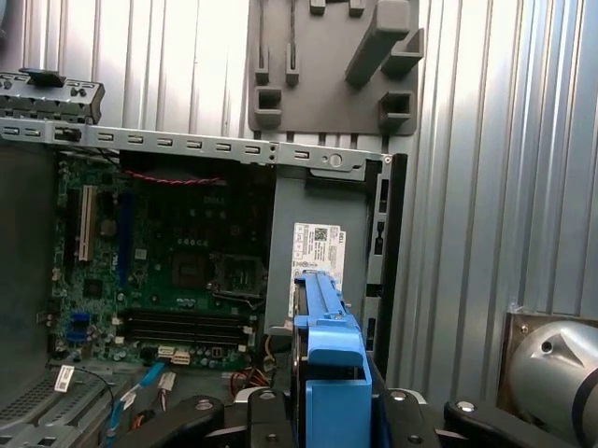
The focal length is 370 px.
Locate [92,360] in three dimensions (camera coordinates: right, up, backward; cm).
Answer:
(-24.4, -15.6, -43.3)

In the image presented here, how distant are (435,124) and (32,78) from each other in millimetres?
425

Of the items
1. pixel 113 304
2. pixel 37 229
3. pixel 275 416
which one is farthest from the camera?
pixel 113 304

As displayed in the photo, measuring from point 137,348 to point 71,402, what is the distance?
0.08 metres

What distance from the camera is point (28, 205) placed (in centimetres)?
37.8

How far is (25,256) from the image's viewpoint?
1.253 feet

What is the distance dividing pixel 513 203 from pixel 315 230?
312 millimetres

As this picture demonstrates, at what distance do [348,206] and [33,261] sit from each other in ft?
1.13

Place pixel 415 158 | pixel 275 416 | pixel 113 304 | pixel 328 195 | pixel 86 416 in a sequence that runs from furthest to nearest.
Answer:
pixel 415 158 → pixel 113 304 → pixel 86 416 → pixel 328 195 → pixel 275 416

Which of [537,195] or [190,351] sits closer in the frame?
[190,351]

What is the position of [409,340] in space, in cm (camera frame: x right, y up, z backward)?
(14.1, -14.1, -46.9)

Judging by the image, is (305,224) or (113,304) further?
(113,304)

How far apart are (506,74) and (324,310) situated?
46.1 centimetres

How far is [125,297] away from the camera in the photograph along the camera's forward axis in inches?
16.95

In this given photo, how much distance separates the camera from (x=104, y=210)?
0.42 meters

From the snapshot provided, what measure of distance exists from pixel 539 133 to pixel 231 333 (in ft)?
1.51

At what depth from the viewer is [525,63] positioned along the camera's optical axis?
464 mm

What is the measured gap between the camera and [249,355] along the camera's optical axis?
1.435 feet

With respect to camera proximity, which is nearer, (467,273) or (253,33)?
(253,33)

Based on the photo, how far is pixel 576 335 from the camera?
441 millimetres

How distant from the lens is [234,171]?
0.994 feet

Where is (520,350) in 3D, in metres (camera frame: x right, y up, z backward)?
(0.279, -0.153, -0.460)

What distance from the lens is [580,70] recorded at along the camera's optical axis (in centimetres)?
46.8
